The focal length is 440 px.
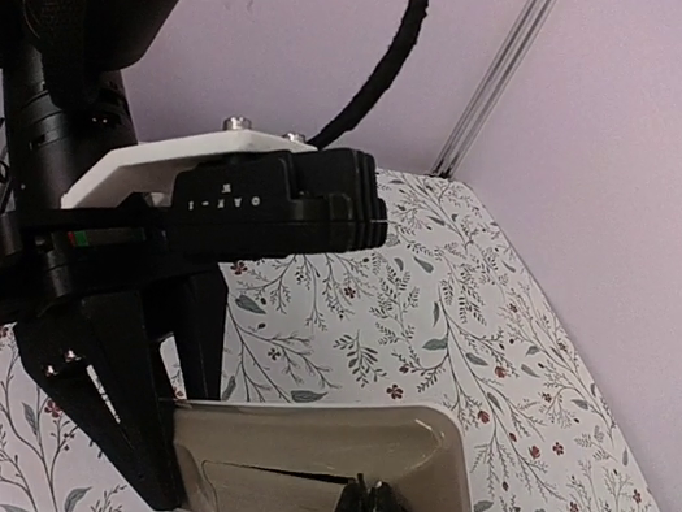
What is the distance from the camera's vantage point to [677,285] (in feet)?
1.443

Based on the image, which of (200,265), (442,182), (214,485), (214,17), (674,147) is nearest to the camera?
(214,485)

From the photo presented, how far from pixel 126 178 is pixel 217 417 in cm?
7.6

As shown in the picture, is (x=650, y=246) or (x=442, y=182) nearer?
(x=650, y=246)

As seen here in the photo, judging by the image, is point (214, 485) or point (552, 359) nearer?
point (214, 485)

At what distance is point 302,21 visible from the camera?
0.563 meters

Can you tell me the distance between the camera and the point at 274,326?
427 millimetres

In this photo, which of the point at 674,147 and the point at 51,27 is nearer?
the point at 51,27

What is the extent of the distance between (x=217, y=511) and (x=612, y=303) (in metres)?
0.579

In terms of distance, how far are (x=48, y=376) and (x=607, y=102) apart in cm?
68.4

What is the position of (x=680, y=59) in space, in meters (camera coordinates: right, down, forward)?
(0.439, -0.265, 0.421)

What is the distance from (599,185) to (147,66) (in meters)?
0.657

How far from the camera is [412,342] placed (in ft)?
1.559

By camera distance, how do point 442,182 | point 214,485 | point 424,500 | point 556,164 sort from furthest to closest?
1. point 442,182
2. point 556,164
3. point 214,485
4. point 424,500

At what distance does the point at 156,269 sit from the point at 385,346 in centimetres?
35.1

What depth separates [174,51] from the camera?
539 mm

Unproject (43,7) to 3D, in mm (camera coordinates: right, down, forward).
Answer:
(-95, -80, 104)

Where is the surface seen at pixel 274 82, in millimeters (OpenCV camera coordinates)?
(-100, -259, 624)

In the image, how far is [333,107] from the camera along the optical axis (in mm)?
688

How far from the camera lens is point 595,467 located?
0.424 m

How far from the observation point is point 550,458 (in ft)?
1.366

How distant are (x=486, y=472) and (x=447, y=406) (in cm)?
8.1

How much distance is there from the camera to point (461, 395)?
44.4 cm
